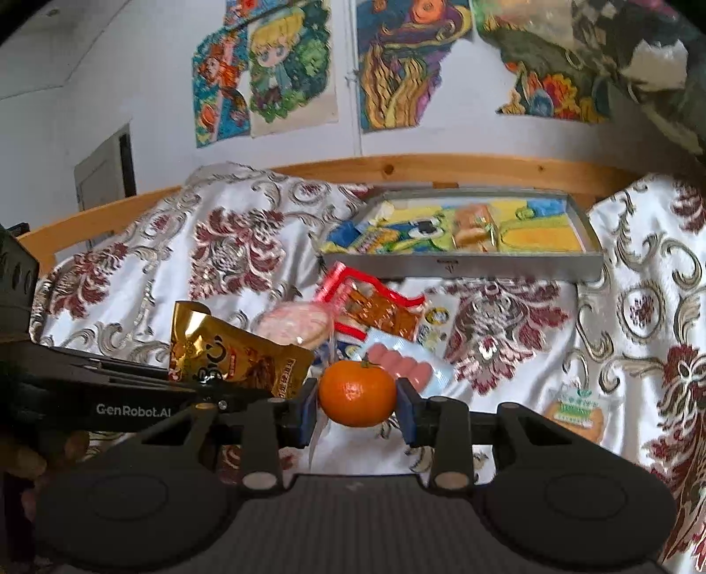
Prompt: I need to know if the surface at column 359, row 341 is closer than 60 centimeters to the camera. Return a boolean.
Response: True

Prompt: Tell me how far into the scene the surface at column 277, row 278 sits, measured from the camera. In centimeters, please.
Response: The depth is 41.4 centimeters.

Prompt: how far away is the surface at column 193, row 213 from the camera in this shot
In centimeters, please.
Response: That's 46.4 centimeters.

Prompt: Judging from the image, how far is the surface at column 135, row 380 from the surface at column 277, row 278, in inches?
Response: They're about 12.2 inches apart.

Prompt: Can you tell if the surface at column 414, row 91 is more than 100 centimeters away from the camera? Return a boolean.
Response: False

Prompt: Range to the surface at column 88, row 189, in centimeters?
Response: Estimated at 125.1 centimeters.

